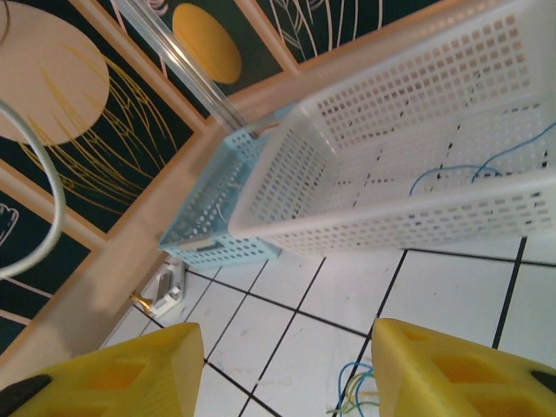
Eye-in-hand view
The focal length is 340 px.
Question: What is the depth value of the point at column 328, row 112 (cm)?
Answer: 50.7 cm

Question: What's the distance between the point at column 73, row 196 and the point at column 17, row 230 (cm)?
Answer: 10.9 cm

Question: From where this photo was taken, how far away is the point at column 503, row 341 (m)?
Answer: 0.249 m

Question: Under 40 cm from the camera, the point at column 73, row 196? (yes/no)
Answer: No

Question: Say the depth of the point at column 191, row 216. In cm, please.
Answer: 62.1 cm

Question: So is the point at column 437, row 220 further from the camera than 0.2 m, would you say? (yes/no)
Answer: Yes

